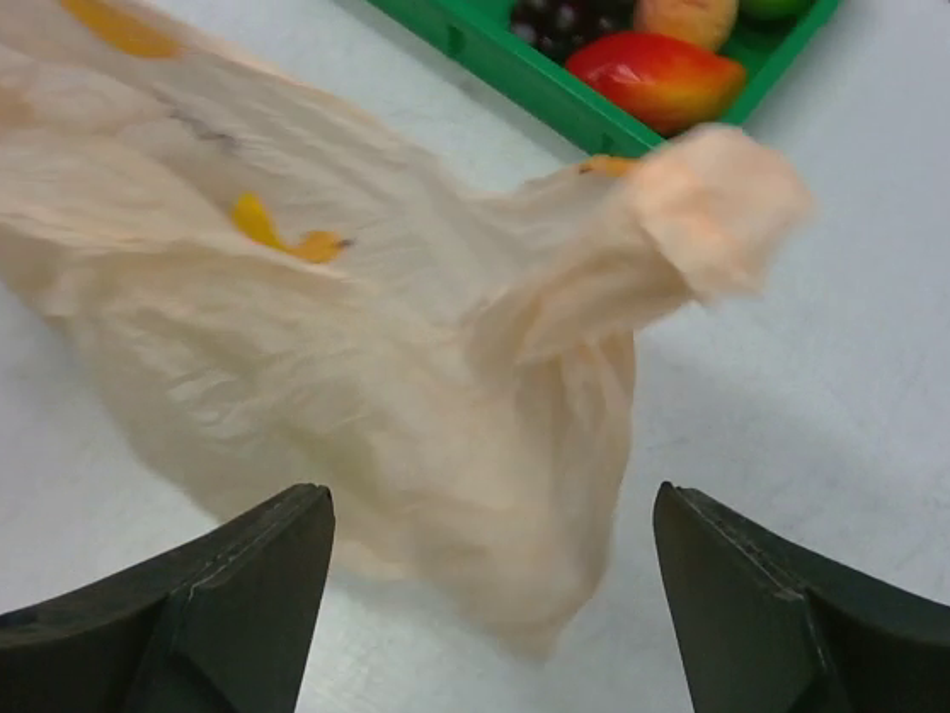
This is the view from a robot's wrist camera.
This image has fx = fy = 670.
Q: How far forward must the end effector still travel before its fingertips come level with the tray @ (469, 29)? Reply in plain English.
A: Depth-wise, along the approach, the tray lies in front of the fingers by 34.8 cm.
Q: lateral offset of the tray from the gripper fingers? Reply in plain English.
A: The arm's lateral step to align the jaws with the tray is 1.2 cm left.
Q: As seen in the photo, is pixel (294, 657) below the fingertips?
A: Yes.
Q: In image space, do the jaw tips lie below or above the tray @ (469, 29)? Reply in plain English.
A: In the camera image, the jaw tips are below the tray @ (469, 29).
